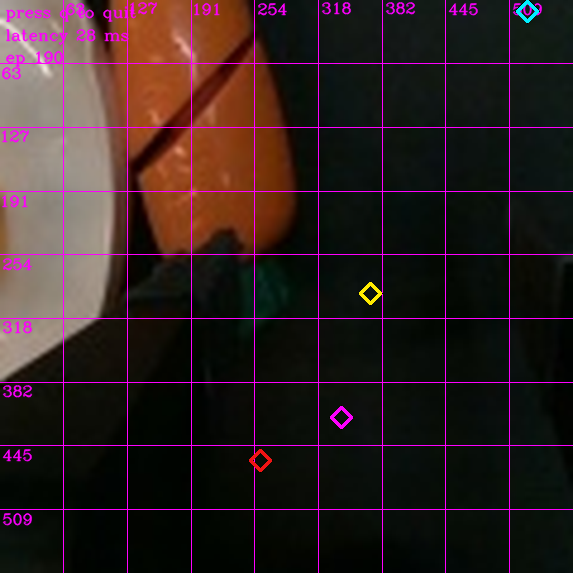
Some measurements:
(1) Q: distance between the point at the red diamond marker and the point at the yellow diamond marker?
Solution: Just about 45 millimeters.
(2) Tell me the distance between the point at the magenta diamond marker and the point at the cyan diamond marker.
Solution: I get 91 millimeters.
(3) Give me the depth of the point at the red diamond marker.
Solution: 205 millimeters from the camera.
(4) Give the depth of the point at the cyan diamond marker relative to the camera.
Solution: Close to 177 millimeters.
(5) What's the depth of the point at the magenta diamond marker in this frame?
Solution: The point at the magenta diamond marker sits about 201 millimeters away.
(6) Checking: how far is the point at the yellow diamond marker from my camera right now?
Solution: Depth: 195 millimeters.
